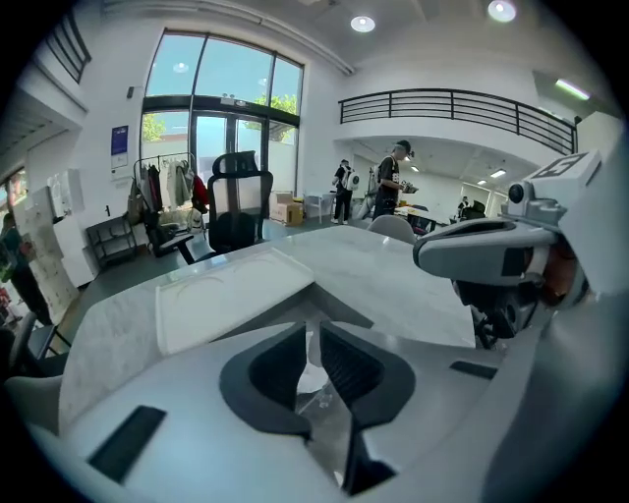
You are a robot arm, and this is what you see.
- the surface at (305,147)-the surface at (226,161) closer to camera: The surface at (226,161)
- farther of the surface at (271,147) and the surface at (186,197): The surface at (271,147)
- viewer distance to the surface at (229,329): 0.16 metres
- depth reading for the surface at (189,224): 2.06 metres
